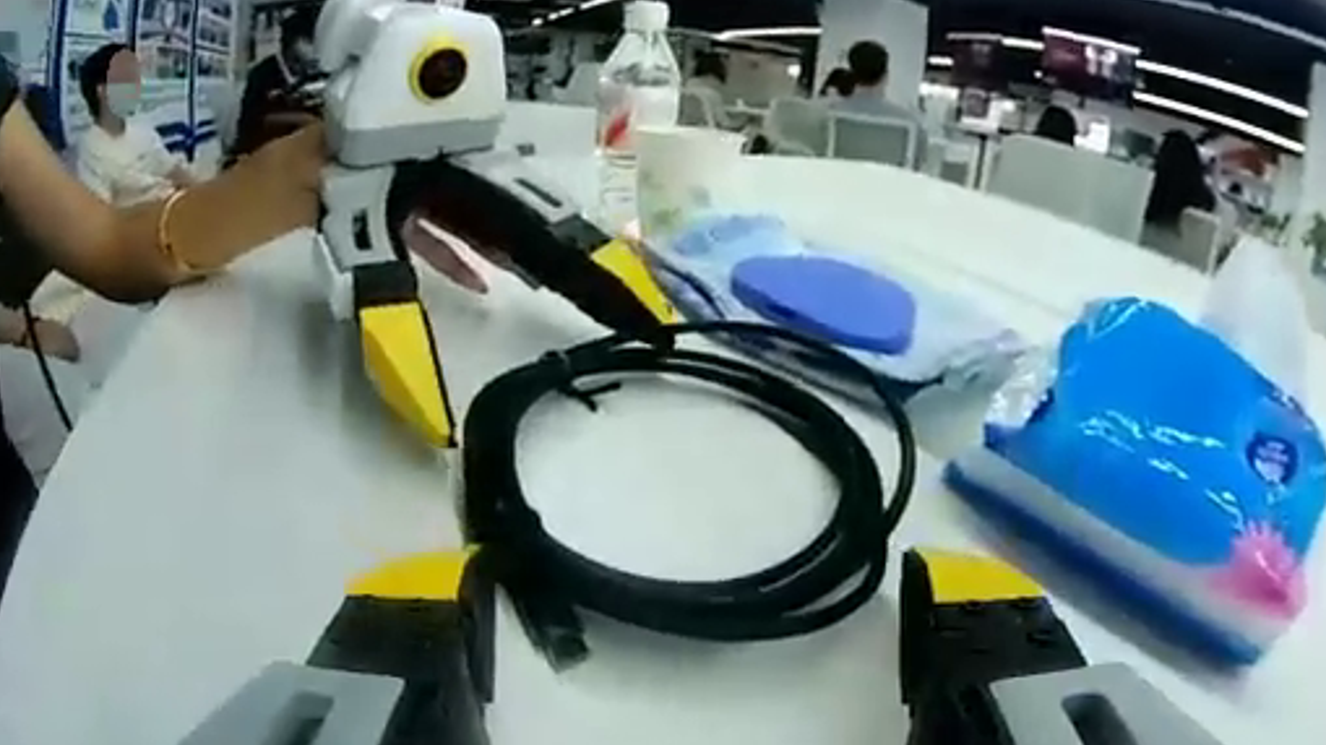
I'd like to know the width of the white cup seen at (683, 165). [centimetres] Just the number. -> 5.9
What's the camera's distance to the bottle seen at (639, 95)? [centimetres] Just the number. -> 37.7
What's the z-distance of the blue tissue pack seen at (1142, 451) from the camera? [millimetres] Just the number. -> 110
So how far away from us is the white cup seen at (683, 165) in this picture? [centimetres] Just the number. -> 33.8
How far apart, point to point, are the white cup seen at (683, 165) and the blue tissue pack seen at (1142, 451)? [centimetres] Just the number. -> 29.1
